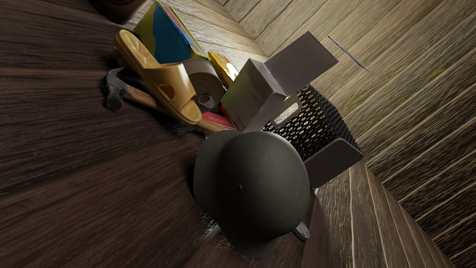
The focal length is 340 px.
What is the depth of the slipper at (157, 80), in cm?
75.6
